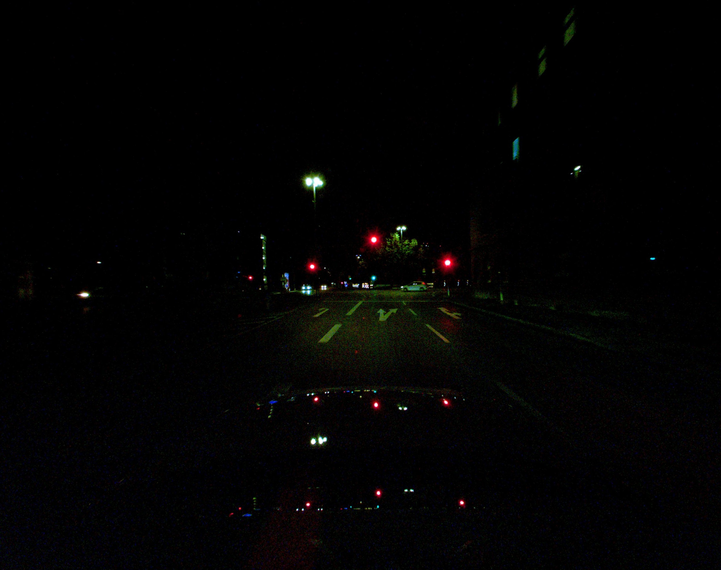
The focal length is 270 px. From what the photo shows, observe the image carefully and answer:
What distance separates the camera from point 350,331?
8.75m

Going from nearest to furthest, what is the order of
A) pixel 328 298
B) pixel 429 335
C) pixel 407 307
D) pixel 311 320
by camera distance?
pixel 429 335
pixel 311 320
pixel 407 307
pixel 328 298

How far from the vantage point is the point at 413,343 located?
6.96m

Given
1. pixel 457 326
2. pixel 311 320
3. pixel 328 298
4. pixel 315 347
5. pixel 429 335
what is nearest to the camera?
pixel 315 347

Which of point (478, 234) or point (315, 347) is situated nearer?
point (315, 347)

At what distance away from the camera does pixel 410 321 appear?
10615 mm

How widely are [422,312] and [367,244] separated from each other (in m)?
16.0

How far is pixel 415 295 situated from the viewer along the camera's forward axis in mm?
29643

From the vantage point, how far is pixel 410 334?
26.3ft

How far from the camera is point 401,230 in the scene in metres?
55.2

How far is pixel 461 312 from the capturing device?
1328 cm

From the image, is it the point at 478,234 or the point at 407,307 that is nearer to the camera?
the point at 407,307

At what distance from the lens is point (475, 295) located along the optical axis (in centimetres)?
2111

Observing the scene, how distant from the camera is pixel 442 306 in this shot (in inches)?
653

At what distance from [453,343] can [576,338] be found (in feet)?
10.6

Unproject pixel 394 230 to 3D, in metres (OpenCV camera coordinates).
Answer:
(6.21, -11.15, 58.05)

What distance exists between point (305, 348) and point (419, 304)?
12.8m

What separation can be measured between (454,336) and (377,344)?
7.78 ft

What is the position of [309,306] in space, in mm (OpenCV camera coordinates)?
(-3722, 1521, 18014)

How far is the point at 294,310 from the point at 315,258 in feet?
52.3

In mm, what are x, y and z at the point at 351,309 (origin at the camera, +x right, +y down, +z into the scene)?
(-842, 1519, 15725)

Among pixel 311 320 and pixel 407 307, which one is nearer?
pixel 311 320

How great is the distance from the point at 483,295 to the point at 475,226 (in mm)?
5223
